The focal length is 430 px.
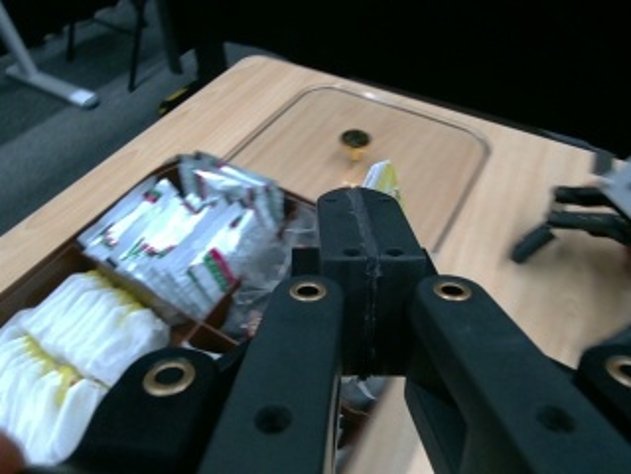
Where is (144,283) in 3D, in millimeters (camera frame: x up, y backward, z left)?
(-34, -318, 126)

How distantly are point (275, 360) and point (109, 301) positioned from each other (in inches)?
11.64

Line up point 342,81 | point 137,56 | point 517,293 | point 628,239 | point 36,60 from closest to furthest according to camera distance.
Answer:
1. point 628,239
2. point 517,293
3. point 342,81
4. point 137,56
5. point 36,60

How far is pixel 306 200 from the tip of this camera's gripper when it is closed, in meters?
0.24

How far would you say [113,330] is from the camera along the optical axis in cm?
30.2

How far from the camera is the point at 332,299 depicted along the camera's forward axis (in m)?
0.08

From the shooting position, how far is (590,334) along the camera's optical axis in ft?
1.09

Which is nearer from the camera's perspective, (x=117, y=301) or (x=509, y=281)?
(x=117, y=301)

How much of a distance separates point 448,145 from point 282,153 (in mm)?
189

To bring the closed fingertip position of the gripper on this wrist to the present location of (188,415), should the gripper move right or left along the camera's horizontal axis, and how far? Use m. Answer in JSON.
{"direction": "left", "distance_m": 0.028}

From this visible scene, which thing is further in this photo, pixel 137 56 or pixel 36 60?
pixel 36 60

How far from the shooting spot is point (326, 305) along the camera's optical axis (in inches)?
2.94

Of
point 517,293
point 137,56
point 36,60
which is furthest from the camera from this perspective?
point 36,60

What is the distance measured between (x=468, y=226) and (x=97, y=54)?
2.21 m

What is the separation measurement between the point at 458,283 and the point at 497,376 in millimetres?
26

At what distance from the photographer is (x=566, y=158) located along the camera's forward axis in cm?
46.6

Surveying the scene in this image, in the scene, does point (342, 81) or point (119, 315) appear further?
point (342, 81)

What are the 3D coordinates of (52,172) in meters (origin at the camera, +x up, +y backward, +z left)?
(0.226, -1.517, 0.926)

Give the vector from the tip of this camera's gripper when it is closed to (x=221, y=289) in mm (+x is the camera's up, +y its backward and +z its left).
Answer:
(-36, -203, 80)

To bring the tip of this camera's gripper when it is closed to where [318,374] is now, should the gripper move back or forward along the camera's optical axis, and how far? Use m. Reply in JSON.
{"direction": "back", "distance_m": 0.053}

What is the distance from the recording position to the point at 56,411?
268mm

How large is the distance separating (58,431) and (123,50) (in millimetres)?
2231

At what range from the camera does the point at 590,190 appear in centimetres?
32.9

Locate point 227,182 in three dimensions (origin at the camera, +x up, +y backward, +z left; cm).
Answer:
(4.4, -34.9, 7.1)

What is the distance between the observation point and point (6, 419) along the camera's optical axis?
26.1cm

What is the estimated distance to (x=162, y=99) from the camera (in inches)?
70.69

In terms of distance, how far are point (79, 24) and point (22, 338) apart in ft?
8.29
